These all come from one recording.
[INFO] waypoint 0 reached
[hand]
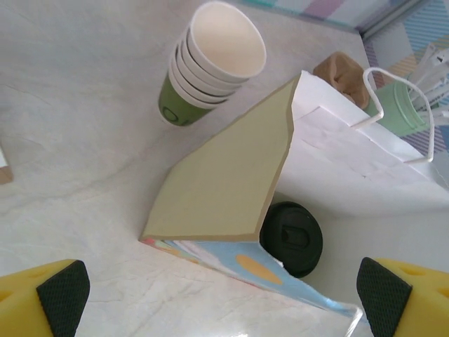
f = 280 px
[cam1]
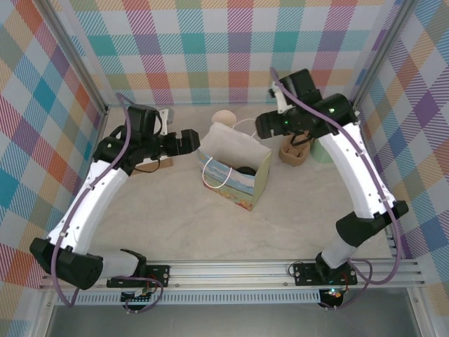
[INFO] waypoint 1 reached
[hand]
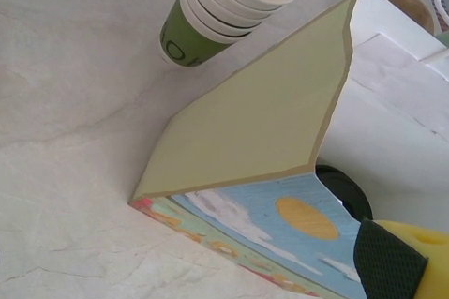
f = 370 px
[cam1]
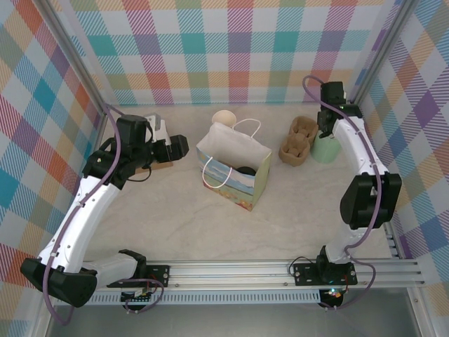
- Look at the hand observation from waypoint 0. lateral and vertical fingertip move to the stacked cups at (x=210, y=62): 10mm left, 49mm up.
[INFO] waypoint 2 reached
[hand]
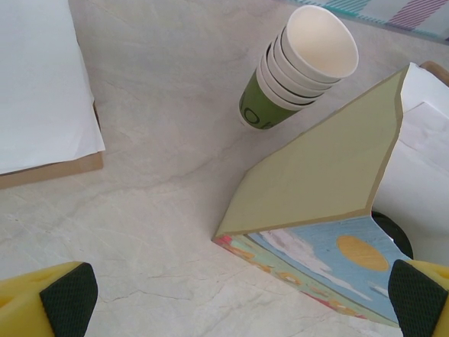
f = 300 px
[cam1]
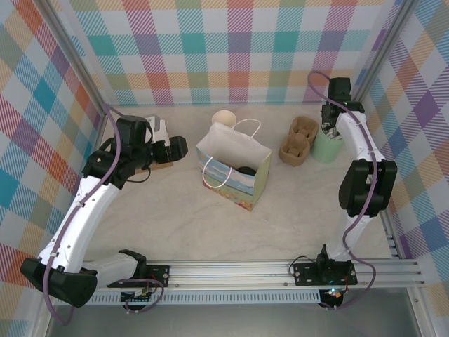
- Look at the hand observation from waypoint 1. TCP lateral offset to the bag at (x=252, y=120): 47mm right.
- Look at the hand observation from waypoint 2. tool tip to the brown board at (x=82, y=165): 282mm.
